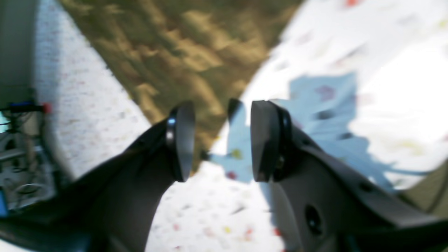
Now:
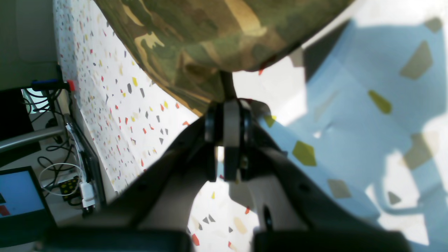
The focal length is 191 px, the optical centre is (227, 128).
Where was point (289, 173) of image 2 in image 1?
on the gripper
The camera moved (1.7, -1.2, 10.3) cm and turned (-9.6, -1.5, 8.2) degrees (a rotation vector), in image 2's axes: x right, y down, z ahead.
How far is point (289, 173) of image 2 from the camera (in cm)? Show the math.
Match in image 1: it moves with the camera, so can't triangulate
Estimated depth ~ 6.9 cm
